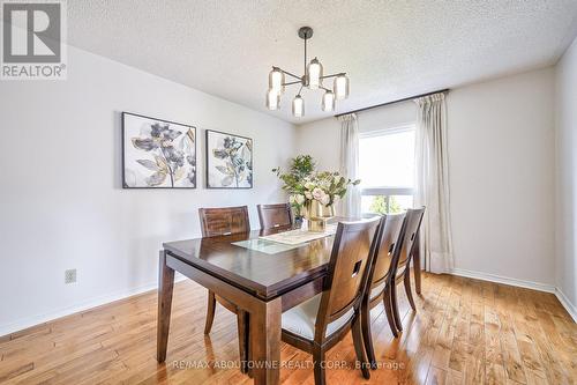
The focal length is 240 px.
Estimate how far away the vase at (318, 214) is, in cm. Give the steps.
Edge pixels: (314, 200), (314, 232)
Real size ≈ 26.5 cm
Apparent size = 232 - 200 = 32 px
Distance = focal length * real size / apparent size = 240 * 26.5 / 32 = 198.8 cm
